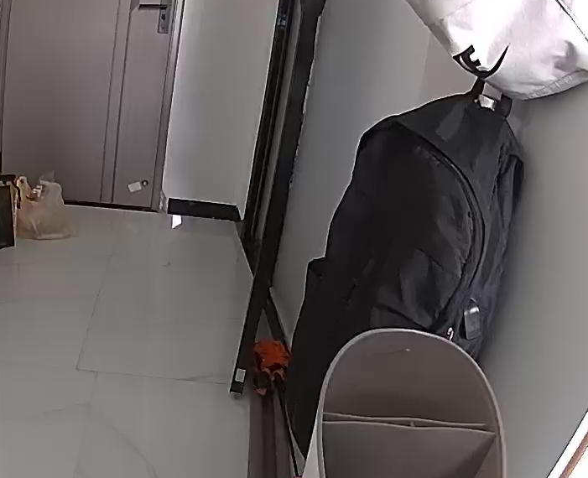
closer to viewer the point at x=424, y=57 vs the point at x=17, y=376: point at x=424, y=57
the point at x=149, y=355 camera depth (inches): 49
camera range to the point at x=438, y=351 (inches): 11
distance from camera to the point at x=377, y=355 (inches): 11
camera range to the point at x=274, y=382 (inches): 46
the point at x=111, y=299 depth (from camera) (inches): 59
